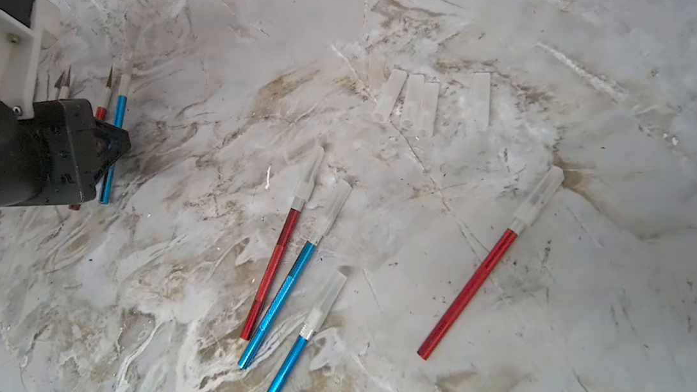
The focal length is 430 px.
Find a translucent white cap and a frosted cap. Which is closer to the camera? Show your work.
Translucent white cap: pixel (524, 215), depth ≈ 27.3 cm
Frosted cap: pixel (341, 194), depth ≈ 31.3 cm
Depths: 27.3 < 31.3
Answer: translucent white cap
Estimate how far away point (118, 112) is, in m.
0.395
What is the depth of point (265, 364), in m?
0.301
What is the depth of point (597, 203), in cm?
27.1
